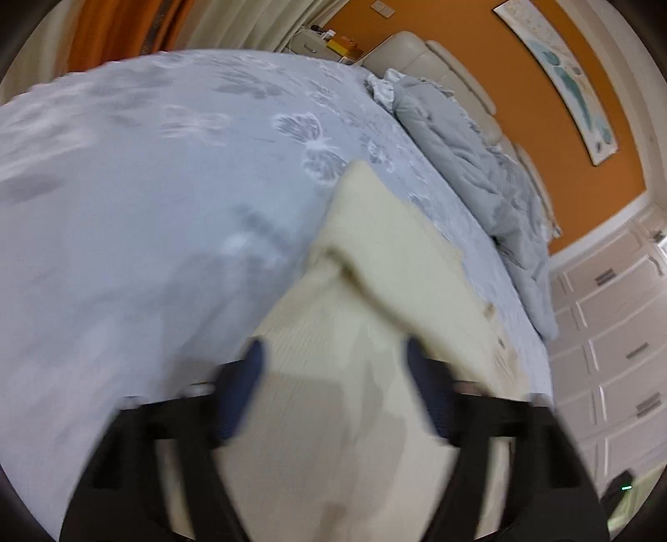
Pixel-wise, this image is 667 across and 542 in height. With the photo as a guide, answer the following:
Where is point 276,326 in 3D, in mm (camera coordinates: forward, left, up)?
(143, 32, -31)

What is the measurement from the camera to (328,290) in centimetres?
17.7

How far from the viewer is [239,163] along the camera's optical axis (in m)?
0.181

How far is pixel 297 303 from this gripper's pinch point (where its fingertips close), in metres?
0.038

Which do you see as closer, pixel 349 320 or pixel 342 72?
pixel 349 320

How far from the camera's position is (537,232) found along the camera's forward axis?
3.925 feet

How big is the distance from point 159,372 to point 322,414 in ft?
0.282

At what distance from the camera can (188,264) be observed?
12.4cm

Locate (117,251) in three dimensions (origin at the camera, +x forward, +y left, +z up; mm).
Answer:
(98, 110, 11)

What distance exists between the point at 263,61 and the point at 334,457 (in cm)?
52.4

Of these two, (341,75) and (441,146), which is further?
(441,146)

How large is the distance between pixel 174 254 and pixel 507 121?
74.97 inches

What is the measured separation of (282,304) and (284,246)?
0.145 ft

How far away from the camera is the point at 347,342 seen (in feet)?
0.546

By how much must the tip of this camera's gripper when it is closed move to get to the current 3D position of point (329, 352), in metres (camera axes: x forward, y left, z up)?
(0.024, 0.002, -0.015)

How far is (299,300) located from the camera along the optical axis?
0.524 feet

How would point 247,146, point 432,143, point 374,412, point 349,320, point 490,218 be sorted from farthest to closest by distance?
point 490,218 → point 432,143 → point 247,146 → point 349,320 → point 374,412

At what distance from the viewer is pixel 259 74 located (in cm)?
28.6

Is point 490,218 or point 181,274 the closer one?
point 181,274

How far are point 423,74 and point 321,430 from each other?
1.604 m

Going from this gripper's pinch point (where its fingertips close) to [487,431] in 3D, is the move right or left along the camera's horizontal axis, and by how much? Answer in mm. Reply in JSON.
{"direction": "right", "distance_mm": 41}

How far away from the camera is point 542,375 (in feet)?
2.418

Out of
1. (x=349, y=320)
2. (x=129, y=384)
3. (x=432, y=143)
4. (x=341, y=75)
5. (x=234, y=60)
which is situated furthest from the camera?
(x=432, y=143)

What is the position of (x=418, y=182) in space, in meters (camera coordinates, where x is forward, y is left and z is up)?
(0.487, -0.177, 0.185)

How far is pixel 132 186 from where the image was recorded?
11.4 centimetres

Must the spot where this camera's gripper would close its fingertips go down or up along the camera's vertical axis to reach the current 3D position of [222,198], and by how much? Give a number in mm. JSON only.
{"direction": "up", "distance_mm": 85}

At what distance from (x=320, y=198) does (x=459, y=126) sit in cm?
100.7
